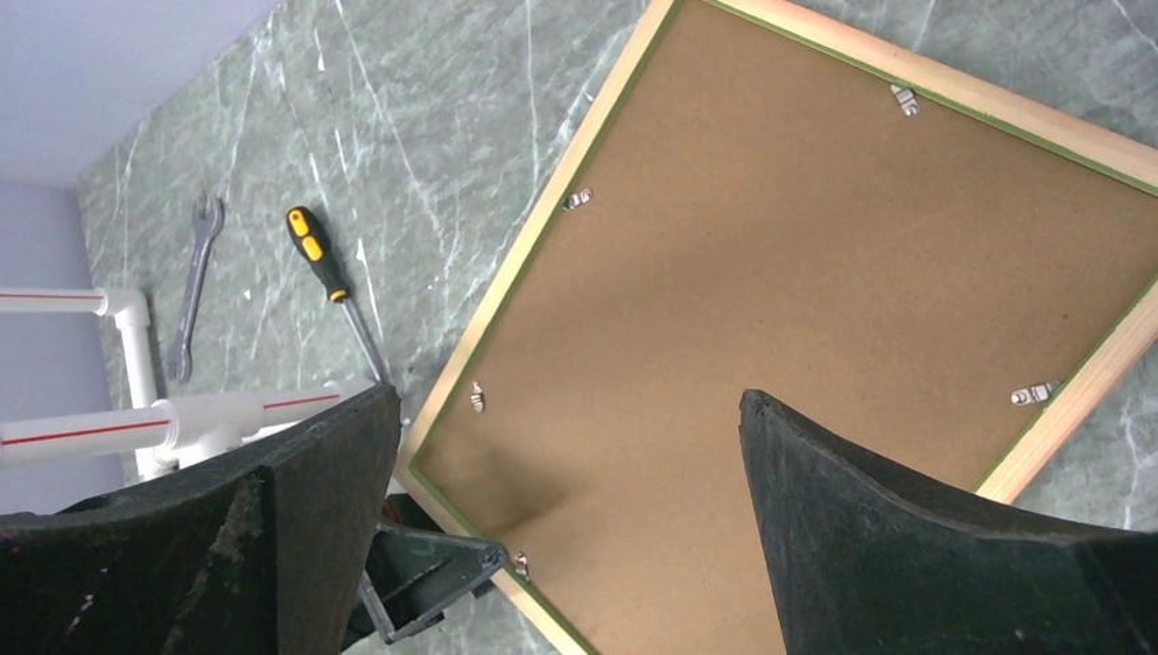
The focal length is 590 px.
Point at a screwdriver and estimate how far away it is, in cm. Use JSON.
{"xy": [307, 231], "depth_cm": 54.9}
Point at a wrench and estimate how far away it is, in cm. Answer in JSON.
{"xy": [210, 208], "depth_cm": 65.6}
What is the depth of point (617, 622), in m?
0.42
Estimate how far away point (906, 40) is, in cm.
34.1
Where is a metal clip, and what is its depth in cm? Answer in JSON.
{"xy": [903, 92], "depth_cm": 33.4}
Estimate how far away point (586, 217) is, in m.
0.43
